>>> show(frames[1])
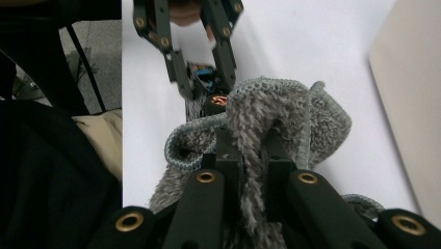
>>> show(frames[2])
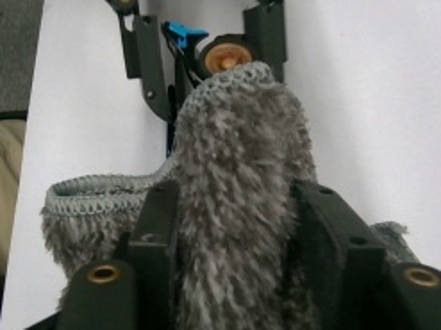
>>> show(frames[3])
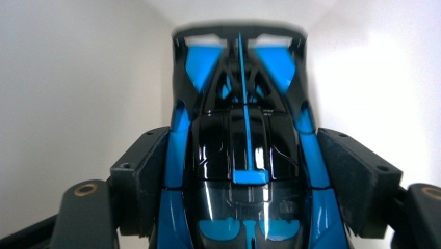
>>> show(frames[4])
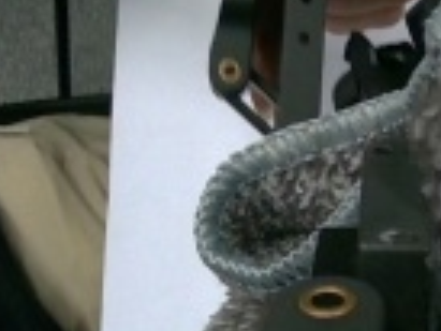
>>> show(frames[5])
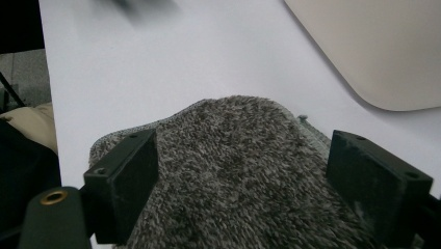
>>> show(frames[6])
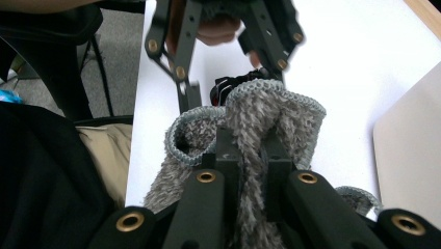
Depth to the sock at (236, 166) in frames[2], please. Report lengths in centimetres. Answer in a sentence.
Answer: The distance from the camera to the sock at (236, 166) in frames[2] is 8.0cm.
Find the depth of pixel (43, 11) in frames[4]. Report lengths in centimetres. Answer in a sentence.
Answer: Pixel (43, 11) in frames[4] has a depth from the camera of 128.5cm.
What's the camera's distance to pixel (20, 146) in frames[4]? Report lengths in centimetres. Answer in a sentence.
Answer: Along the camera's viewing axis, pixel (20, 146) in frames[4] is 42.7cm out.
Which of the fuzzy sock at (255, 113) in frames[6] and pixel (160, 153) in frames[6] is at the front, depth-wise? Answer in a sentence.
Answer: Between the fuzzy sock at (255, 113) in frames[6] and pixel (160, 153) in frames[6], the one that comes first in depth is the fuzzy sock at (255, 113) in frames[6].
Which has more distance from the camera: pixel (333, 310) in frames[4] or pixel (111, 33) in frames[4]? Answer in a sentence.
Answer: Between pixel (333, 310) in frames[4] and pixel (111, 33) in frames[4], the one that lies farther from the camera is pixel (111, 33) in frames[4].
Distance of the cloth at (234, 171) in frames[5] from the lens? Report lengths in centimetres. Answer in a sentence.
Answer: The distance from the camera to the cloth at (234, 171) in frames[5] is 13.7cm.
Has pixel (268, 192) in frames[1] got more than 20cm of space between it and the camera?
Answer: No
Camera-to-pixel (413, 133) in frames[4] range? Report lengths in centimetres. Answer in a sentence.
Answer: The camera is separated from pixel (413, 133) in frames[4] by 9.0cm.
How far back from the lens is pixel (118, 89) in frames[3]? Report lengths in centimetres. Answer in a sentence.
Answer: Along the camera's viewing axis, pixel (118, 89) in frames[3] is 20.2cm out.
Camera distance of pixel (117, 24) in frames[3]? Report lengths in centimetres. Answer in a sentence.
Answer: Relative to the camera, pixel (117, 24) in frames[3] sits at a depth of 21.4cm.
